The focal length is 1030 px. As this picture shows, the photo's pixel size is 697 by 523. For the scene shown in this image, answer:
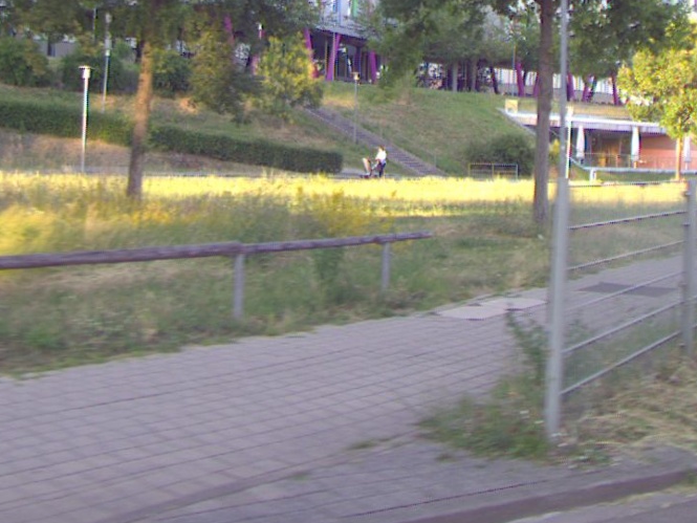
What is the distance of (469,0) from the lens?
17765 mm

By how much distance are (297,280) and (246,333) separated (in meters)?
1.97

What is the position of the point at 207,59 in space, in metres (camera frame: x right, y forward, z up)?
(-2.57, 18.26, 3.51)

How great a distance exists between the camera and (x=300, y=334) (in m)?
7.74

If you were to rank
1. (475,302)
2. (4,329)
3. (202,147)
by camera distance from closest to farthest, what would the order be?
1. (4,329)
2. (475,302)
3. (202,147)

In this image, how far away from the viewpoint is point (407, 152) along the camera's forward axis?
63.4 m

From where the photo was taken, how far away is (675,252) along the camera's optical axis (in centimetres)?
728

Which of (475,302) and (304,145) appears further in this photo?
(304,145)

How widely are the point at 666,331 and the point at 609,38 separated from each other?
47.2ft

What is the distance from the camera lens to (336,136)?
62.2m

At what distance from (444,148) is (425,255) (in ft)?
176

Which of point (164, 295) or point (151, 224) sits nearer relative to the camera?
point (164, 295)

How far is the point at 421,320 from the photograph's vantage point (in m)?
8.65

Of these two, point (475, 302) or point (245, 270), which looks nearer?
point (475, 302)

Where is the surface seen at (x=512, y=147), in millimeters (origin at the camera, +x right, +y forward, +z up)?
(10459, 66591, 7141)

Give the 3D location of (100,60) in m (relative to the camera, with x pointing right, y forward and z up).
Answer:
(-14.01, 56.88, 10.89)

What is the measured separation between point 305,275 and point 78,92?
48462mm

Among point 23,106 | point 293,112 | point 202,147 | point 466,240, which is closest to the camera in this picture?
point 466,240

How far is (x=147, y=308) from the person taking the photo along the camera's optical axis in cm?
780

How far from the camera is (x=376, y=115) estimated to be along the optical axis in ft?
222

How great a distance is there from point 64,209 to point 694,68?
4944cm

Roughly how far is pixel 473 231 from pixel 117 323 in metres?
10.2

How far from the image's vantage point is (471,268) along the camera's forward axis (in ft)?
38.0
